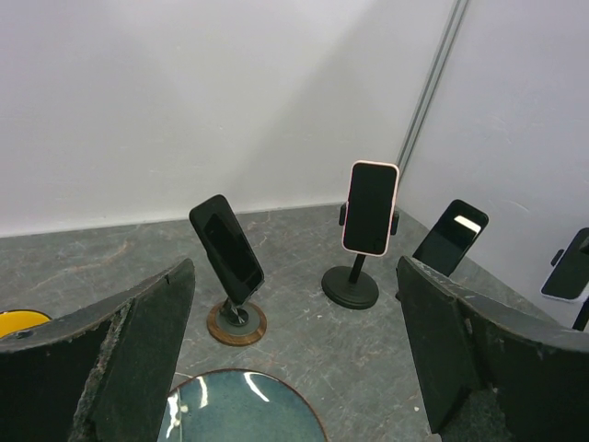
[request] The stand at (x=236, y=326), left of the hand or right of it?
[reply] left
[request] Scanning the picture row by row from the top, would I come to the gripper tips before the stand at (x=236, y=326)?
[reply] Yes.
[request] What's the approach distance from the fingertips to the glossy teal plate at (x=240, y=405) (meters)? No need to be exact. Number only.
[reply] 0.03
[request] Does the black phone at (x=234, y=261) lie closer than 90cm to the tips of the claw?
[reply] Yes.
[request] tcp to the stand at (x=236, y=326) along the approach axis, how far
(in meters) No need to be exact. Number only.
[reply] 0.15
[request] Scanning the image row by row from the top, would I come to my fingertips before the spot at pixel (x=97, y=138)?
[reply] No.
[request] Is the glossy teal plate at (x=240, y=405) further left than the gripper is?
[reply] Yes.
